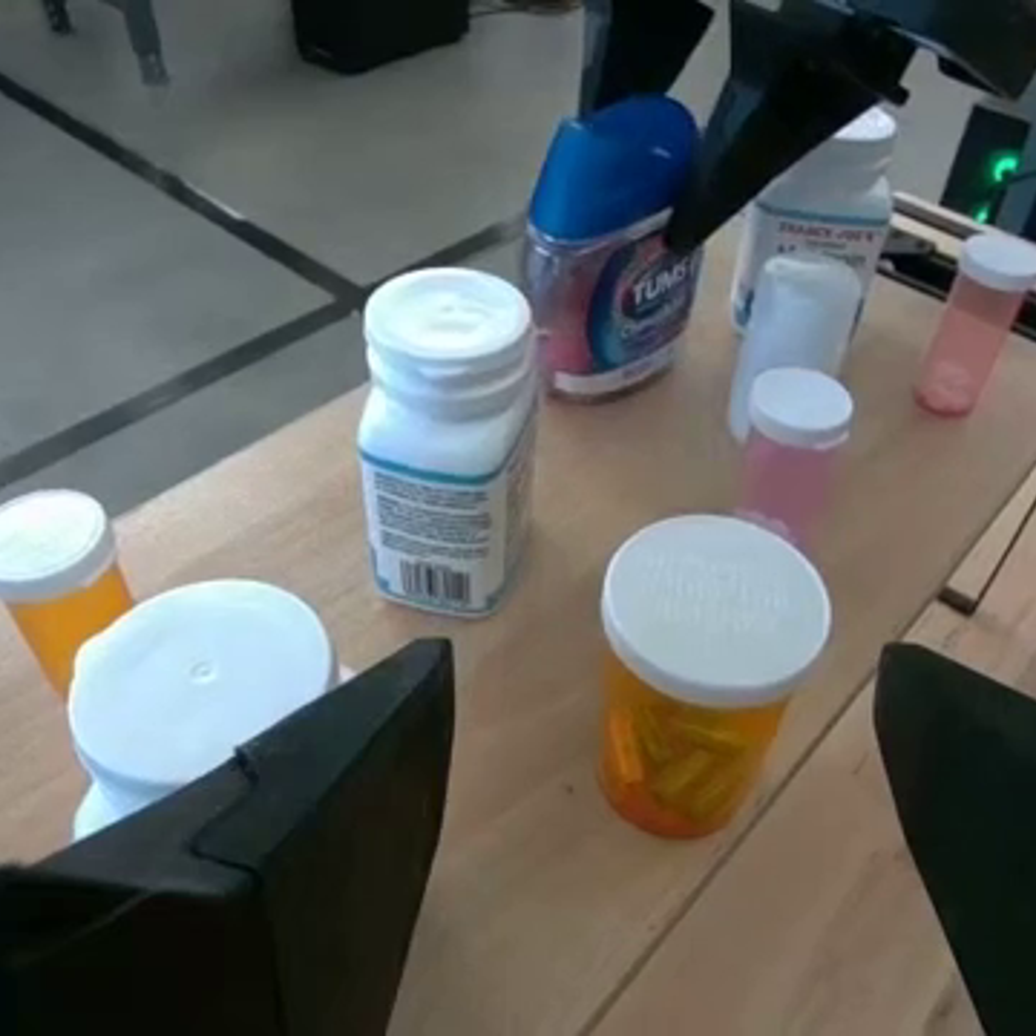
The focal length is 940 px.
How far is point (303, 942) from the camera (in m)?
0.064
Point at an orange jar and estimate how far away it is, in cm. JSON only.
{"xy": [712, 677], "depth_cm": 17.1}
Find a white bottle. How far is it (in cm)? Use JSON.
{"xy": [450, 433], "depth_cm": 22.0}
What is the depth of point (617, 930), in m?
0.202
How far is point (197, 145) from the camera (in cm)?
266.6
